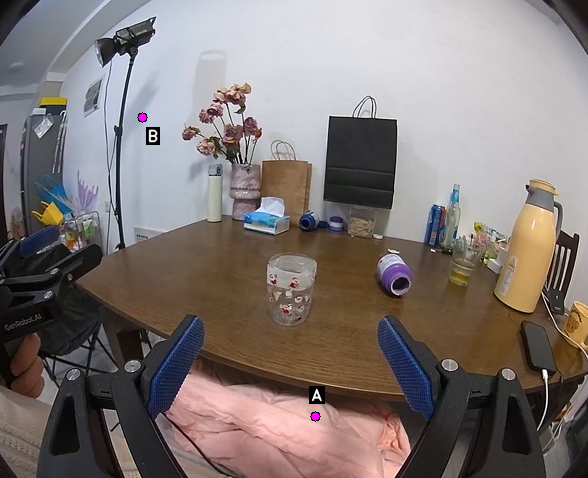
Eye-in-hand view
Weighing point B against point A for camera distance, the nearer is point A.
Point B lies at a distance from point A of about 1606 millimeters.
